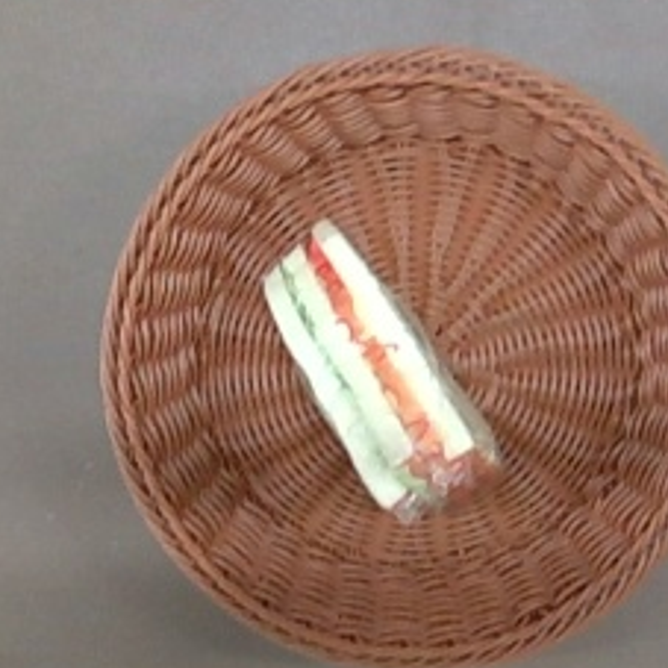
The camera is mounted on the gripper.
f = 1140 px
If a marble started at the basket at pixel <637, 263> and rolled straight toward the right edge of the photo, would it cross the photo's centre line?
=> no
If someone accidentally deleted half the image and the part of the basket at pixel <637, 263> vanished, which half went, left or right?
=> right
